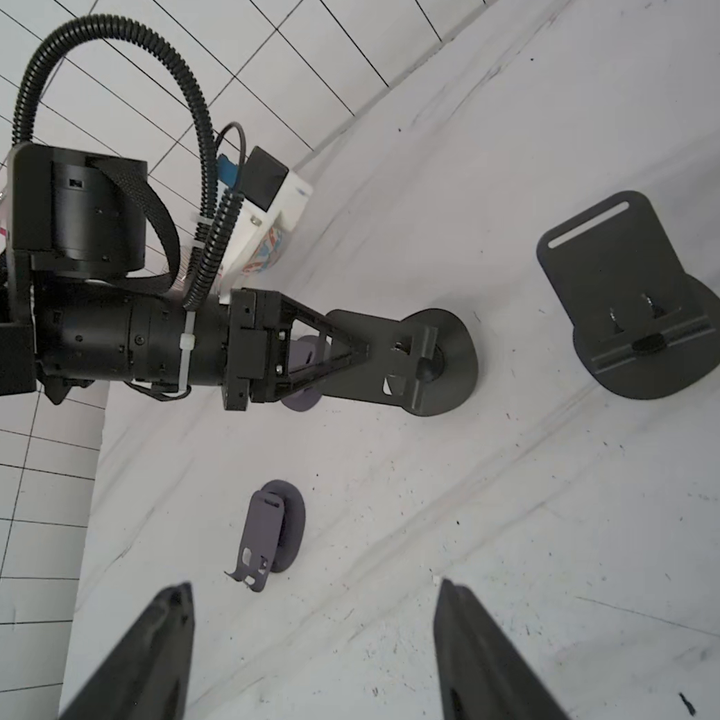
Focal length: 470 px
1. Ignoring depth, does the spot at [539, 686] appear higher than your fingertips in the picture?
No.
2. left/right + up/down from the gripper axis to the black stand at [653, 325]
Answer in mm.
Shift 190mm right and 20mm down.
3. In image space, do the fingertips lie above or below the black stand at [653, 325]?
In the image, the fingertips are below the black stand at [653, 325].
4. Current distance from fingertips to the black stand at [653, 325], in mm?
My estimate: 261mm.
